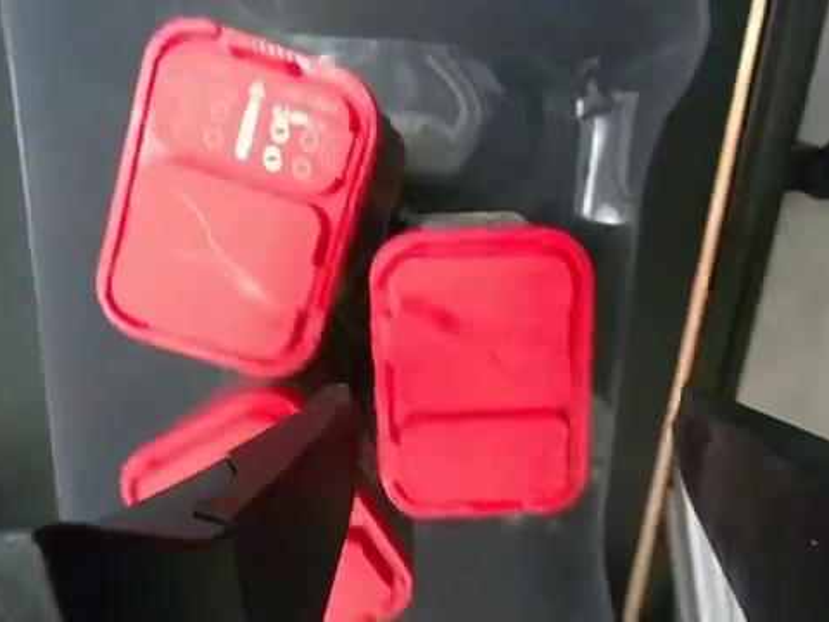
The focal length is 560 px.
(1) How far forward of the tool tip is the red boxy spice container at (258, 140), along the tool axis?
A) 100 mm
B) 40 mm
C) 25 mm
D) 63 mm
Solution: C) 25 mm
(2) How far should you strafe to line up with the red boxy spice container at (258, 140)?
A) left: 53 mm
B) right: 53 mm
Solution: A) left: 53 mm
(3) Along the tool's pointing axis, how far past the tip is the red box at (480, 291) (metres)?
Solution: 0.018 m
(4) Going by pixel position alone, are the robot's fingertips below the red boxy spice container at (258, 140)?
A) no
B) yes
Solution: B) yes
